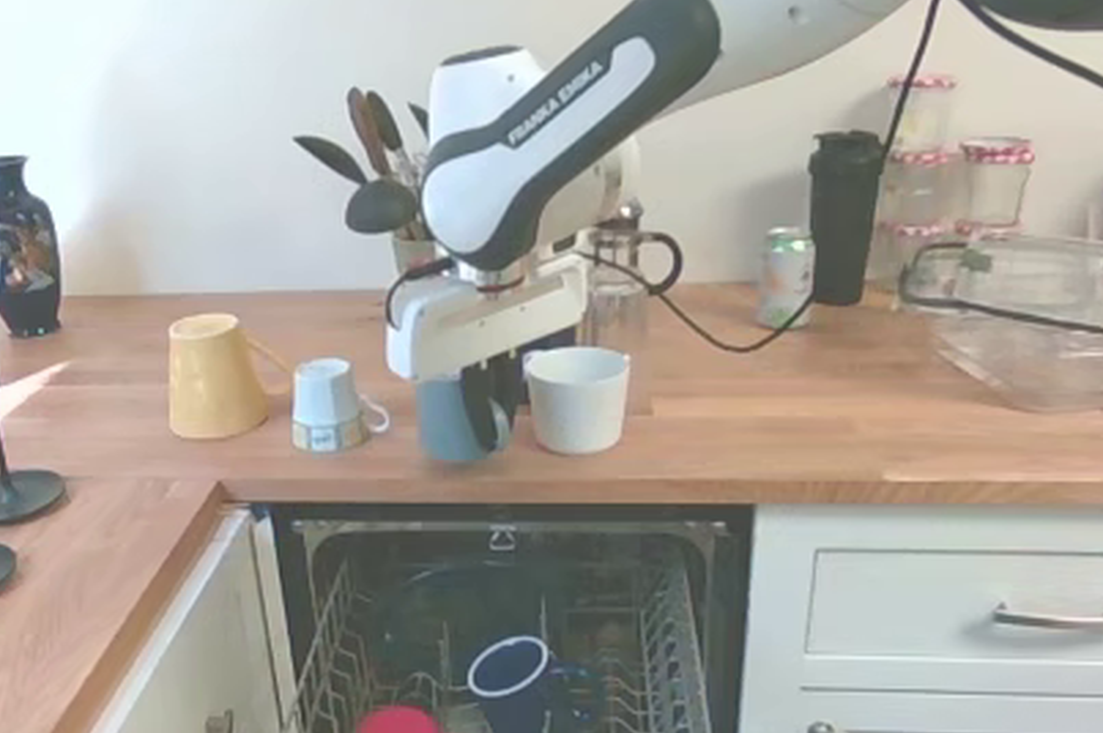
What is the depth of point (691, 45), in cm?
61.4
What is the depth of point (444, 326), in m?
0.908
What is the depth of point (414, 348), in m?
0.894
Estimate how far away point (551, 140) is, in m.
0.687
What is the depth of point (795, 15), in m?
0.602
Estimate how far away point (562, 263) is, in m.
0.943
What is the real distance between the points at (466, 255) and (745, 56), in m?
0.226
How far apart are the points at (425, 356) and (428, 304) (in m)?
0.045
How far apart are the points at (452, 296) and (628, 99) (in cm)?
28.2
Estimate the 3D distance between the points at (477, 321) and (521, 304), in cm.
4.8
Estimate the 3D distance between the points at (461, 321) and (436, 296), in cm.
3.9
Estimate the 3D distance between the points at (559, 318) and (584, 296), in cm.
3.1
